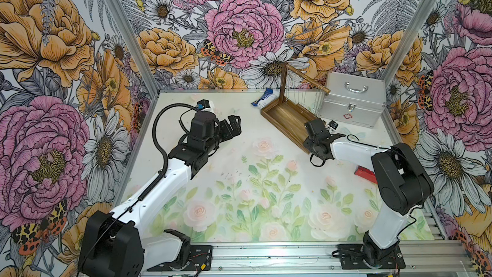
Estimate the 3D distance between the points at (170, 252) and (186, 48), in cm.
81.8
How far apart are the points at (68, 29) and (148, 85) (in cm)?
52.5
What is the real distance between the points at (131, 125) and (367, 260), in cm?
104.2
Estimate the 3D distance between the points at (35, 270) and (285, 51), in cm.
109.3
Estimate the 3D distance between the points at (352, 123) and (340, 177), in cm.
27.7
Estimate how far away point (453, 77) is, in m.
0.811
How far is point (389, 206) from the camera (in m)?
0.522
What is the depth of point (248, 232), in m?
0.808
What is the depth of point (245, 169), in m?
0.958
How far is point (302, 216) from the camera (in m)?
0.842
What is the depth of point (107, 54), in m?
0.886
